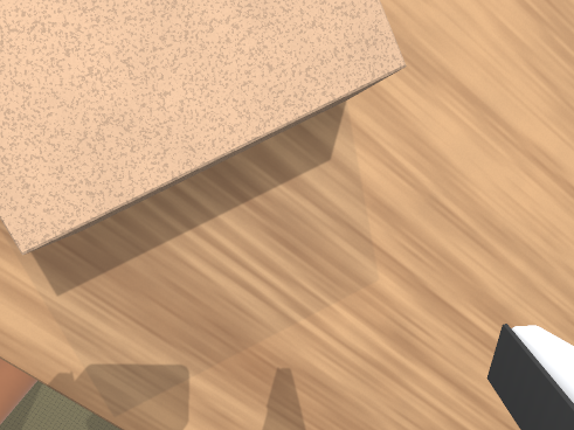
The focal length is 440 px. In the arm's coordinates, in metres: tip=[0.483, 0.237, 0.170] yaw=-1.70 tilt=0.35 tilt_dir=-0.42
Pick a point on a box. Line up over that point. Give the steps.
Box: at (119, 48)
Spot straight below the gripper: (218, 248)
Gap right in the picture ~ -0.031 m
Gap up in the picture ~ 0.075 m
Picture right, in the arm's axes = (cos(yaw), sin(yaw)) = (cos(-1.70), sin(-1.70)) = (-0.129, -0.992)
Picture up, in the arm's axes = (-sin(yaw), cos(yaw)) = (0.992, -0.129)
Move = gap right * picture right + gap up * picture up = -0.031 * (-0.129, -0.992) + 0.075 * (0.992, -0.129) = (0.078, 0.021) m
Target = tip + move = (0.483, 0.237) + (0.078, 0.021) = (0.561, 0.258) m
Distance to move = sqrt(0.078**2 + 0.021**2) = 0.081 m
Lined up already (within 0.02 m)? 0.081 >= 0.02, so no
